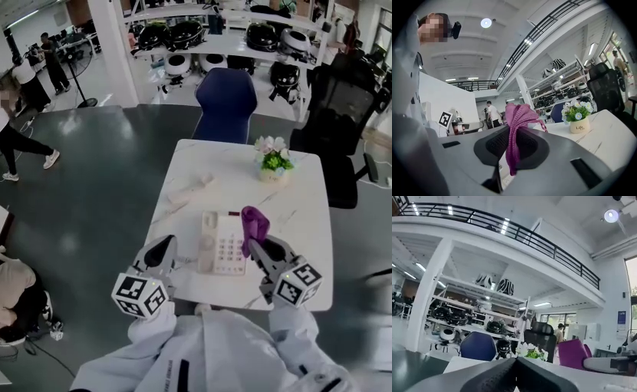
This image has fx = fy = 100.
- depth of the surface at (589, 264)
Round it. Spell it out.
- Three hundred sixty-one centimetres.
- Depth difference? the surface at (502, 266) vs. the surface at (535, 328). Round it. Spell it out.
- One hundred seventy-eight centimetres.
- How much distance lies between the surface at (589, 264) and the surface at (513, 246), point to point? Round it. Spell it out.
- Three hundred fifty-six centimetres.
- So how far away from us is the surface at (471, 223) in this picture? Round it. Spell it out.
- Two hundred thirty centimetres.
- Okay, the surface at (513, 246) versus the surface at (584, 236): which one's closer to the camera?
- The surface at (513, 246).
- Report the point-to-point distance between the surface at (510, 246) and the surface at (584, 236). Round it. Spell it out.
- Four hundred three centimetres.
